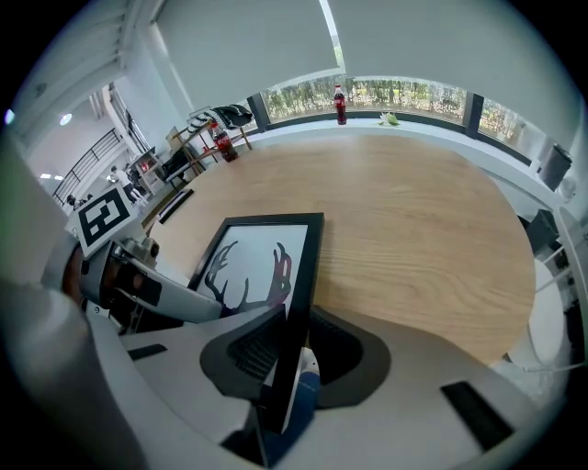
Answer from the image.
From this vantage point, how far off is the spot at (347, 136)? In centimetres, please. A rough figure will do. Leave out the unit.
35
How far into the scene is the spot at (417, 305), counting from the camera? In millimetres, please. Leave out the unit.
86
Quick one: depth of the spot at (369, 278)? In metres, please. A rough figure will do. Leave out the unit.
0.11
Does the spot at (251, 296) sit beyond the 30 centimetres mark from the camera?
nope
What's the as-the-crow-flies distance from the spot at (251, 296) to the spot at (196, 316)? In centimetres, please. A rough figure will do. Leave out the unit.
5
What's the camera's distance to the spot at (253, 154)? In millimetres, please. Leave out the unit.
463
